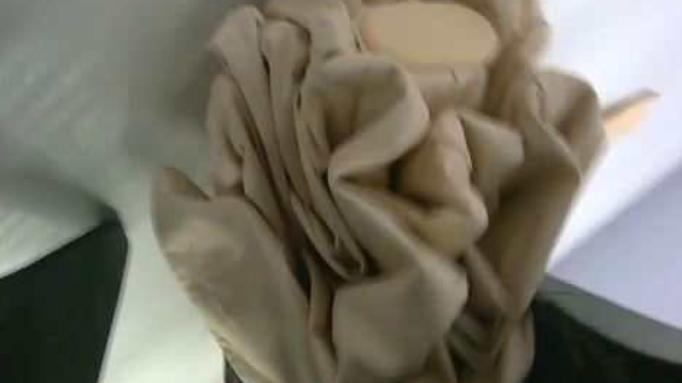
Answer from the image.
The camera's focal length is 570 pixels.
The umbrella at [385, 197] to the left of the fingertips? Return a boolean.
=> False
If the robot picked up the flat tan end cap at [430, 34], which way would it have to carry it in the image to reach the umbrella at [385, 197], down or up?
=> down
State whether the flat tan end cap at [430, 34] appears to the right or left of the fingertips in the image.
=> right
